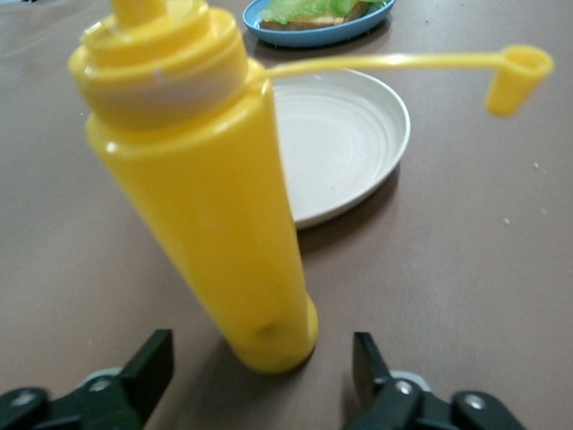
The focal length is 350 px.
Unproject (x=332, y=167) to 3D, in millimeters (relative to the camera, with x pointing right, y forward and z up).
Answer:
(31, 246, 35)

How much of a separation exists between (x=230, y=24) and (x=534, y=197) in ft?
0.698

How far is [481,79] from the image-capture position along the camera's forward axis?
0.304 meters

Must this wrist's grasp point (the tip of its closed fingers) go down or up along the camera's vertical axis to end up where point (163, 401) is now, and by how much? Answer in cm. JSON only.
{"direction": "down", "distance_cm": 2.7}

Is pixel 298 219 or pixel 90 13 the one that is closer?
pixel 298 219

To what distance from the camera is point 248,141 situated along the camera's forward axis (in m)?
0.081

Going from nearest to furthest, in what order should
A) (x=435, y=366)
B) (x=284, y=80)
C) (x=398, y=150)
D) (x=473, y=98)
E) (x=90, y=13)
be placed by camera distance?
(x=435, y=366) → (x=398, y=150) → (x=473, y=98) → (x=284, y=80) → (x=90, y=13)

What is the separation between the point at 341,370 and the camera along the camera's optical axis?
0.158 meters

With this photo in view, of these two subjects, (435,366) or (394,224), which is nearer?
(435,366)

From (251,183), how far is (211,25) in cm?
3.6

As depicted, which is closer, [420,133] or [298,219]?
[298,219]

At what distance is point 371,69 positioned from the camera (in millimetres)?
343

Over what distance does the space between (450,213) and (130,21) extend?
0.641 feet

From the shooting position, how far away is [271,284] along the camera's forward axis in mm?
116

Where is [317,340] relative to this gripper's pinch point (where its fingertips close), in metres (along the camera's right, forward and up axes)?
(0.025, 0.005, -0.001)

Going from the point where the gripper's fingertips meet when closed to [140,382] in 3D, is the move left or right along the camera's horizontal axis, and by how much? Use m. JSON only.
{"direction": "left", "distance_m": 0.040}

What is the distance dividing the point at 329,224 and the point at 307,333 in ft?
0.265

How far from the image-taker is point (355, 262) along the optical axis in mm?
196

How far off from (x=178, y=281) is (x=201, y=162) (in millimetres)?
146

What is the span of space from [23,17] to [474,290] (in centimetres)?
95.7

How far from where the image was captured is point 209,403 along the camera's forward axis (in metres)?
0.157

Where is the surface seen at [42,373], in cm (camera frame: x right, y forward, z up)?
(-12.9, 18.0, -8.2)

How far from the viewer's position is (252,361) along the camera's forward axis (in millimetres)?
151

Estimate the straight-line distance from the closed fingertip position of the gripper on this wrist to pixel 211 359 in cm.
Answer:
3.0

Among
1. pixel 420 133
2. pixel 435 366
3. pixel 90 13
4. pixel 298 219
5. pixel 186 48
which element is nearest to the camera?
pixel 186 48

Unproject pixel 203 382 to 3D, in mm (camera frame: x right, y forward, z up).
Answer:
(-40, 164, -79)

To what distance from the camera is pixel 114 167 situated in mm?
82
